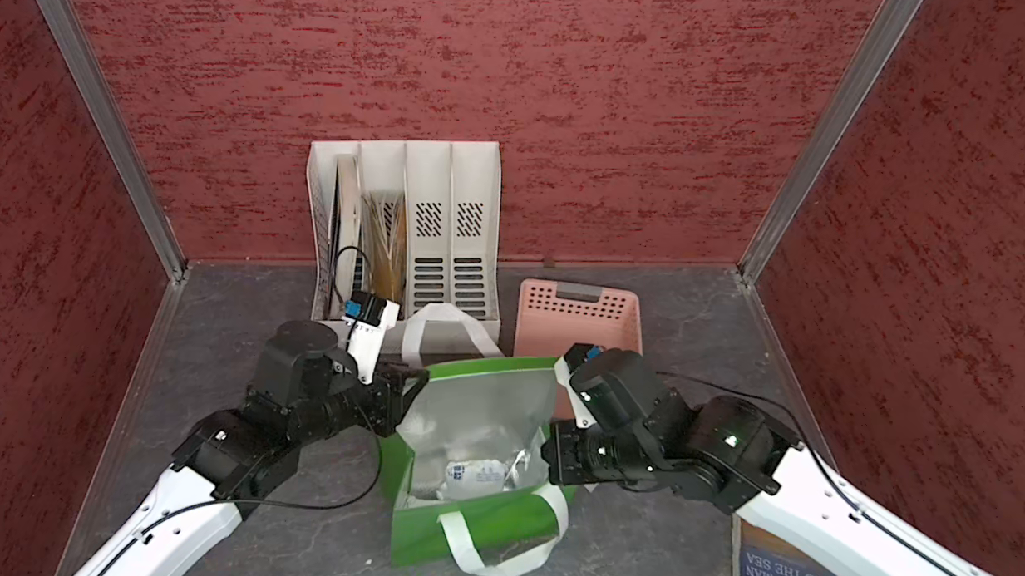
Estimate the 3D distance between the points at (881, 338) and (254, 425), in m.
0.917
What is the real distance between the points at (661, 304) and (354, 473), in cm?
67.2
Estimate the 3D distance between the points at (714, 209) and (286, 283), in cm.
85.2
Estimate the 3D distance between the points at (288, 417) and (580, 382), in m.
0.261
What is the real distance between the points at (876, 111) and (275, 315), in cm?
105.4
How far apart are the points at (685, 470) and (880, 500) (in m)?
0.673
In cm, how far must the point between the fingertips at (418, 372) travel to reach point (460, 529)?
18.3
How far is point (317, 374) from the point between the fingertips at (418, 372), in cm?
20.2
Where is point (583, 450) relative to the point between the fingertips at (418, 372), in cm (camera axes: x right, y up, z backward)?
17.0, -6.8, 11.3
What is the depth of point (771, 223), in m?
1.157
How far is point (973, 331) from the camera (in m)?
0.758
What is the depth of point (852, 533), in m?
0.433
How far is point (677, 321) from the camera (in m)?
1.150
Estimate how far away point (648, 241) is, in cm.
122.7
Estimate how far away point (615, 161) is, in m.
1.078
